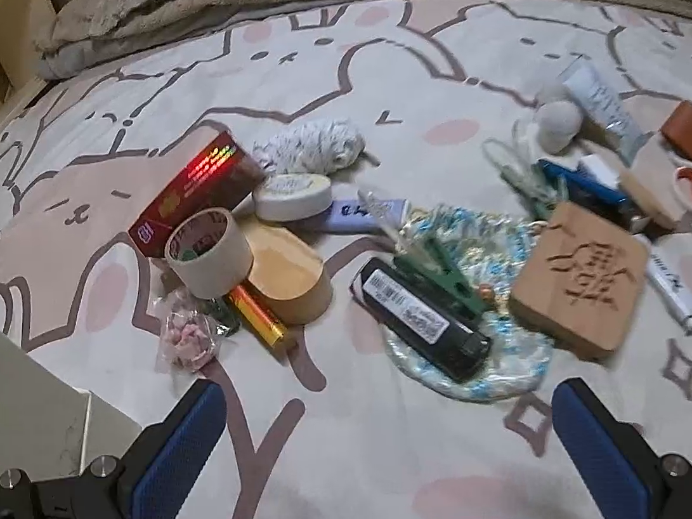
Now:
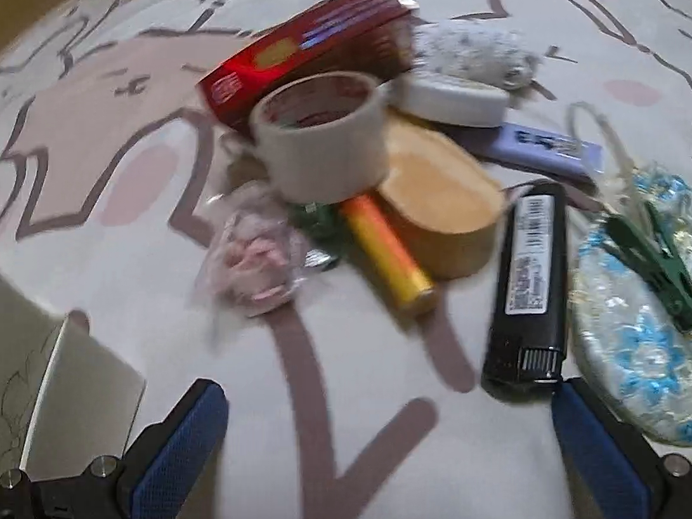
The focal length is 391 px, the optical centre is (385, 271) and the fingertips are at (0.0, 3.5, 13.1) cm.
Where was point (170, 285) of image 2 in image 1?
[142, 363]
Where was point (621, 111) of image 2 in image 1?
[434, 157]
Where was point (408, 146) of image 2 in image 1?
[263, 243]
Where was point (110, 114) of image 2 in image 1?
[67, 242]
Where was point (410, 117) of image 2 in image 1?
[264, 221]
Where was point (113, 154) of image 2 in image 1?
[79, 276]
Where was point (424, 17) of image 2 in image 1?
[283, 111]
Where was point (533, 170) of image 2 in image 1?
[356, 232]
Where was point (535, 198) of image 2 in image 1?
[358, 255]
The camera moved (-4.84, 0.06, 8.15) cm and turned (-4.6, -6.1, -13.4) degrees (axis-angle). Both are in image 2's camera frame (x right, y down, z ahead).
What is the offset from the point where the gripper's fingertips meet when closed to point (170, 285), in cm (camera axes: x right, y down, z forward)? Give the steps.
In image 1: (142, 363)
Lens distortion: too large to triangulate
Estimated depth ≈ 13.9 cm
Right of the camera ≈ -8.6 cm
Down from the camera ≈ 0.6 cm
Offset = (right, down, depth) − fingertips = (-8.6, 0.6, 13.9) − (0.0, 3.5, 13.1) = (-8.6, -2.9, 0.8) cm
Is that point where the fingertips would close? no
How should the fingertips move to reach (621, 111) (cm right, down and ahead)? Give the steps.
In image 1: (434, 157)
Lens distortion: too large to triangulate
Estimated depth ≈ 18.0 cm
Right of the camera ≈ 13.5 cm
Down from the camera ≈ -9.1 cm
Offset = (right, down, depth) − fingertips = (13.5, -9.1, 18.0) − (0.0, 3.5, 13.1) = (13.5, -12.6, 4.9) cm
Is that point where the fingertips would close? no
